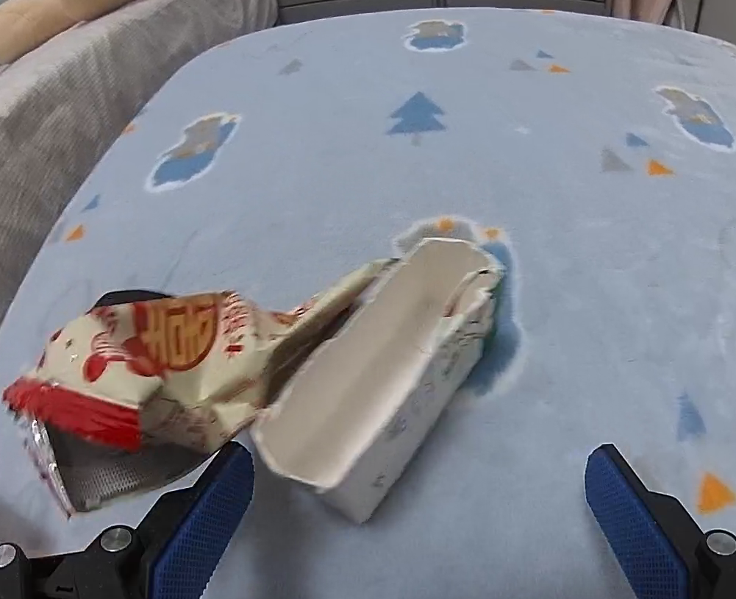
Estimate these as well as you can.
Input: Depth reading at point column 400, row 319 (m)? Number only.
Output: 0.119
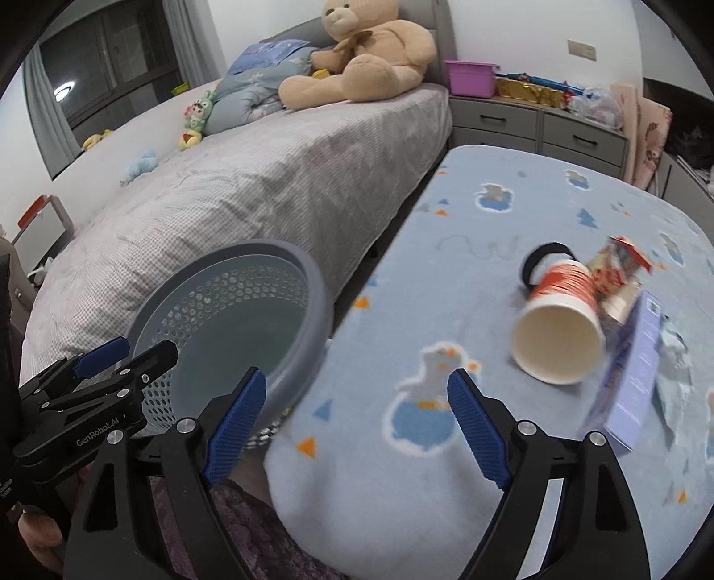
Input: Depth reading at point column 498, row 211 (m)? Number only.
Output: 0.311
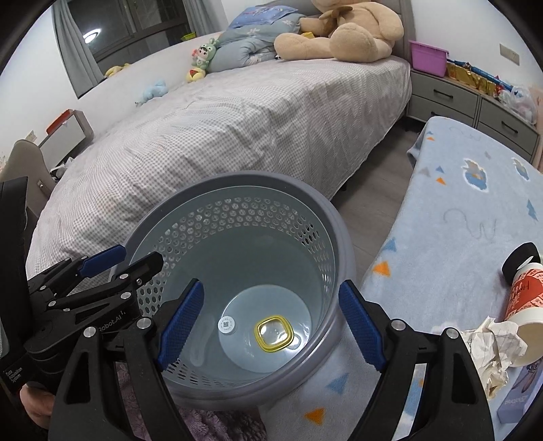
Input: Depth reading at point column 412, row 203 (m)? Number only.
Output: 0.200
